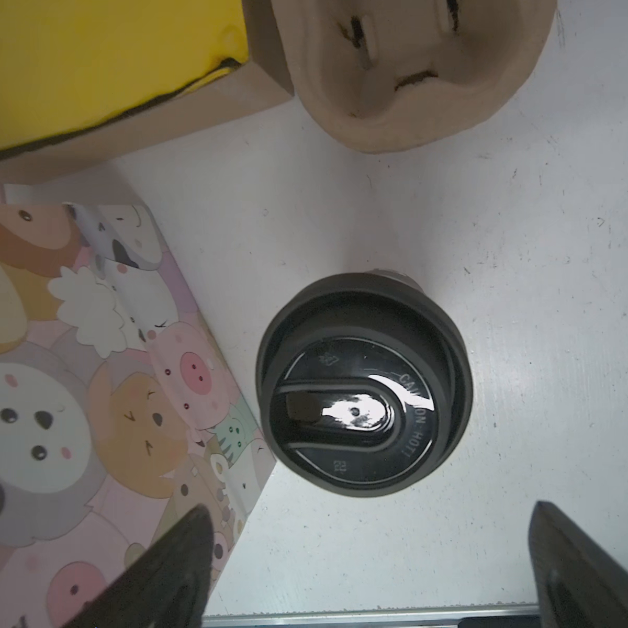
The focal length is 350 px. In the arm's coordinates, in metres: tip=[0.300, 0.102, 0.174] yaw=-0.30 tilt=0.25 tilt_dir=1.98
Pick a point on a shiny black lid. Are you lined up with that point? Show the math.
Shiny black lid: at (363, 385)
Going straight down, the gripper lands at: (369, 441)
Gap right in the picture ~ -0.002 m
Gap up in the picture ~ 0.021 m
Picture right, in the arm's axes = (cos(yaw), sin(yaw)) = (cos(-0.30), sin(-0.30)) = (0.955, -0.296)
Picture up, in the arm's axes = (-sin(yaw), cos(yaw)) = (0.296, 0.955)
Move = gap right * picture right + gap up * picture up = -0.002 * (0.955, -0.296) + 0.021 * (0.296, 0.955) = (0.004, 0.021) m
Target = tip + move = (0.300, 0.102) + (0.004, 0.021) = (0.304, 0.123) m
Distance to move = sqrt(0.004**2 + 0.021**2) = 0.021 m
Lined up (within 0.02 m)? 0.021 >= 0.02, so no
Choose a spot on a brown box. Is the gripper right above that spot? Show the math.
Brown box: at (68, 71)
Going straight down, the gripper lands at: (369, 441)
Gap right in the picture ~ -0.168 m
Gap up in the picture ~ 0.145 m
Picture right, in the arm's axes = (cos(yaw), sin(yaw)) = (cos(-0.30), sin(-0.30)) = (0.955, -0.296)
Picture up, in the arm's axes = (-sin(yaw), cos(yaw)) = (0.296, 0.955)
Move = gap right * picture right + gap up * picture up = -0.168 * (0.955, -0.296) + 0.145 * (0.296, 0.955) = (-0.118, 0.188) m
Target = tip + move = (0.300, 0.102) + (-0.118, 0.188) = (0.182, 0.290) m
Distance to move = sqrt((-0.118)**2 + 0.188**2) = 0.222 m
Lined up (within 0.02 m)? 0.222 >= 0.02, so no
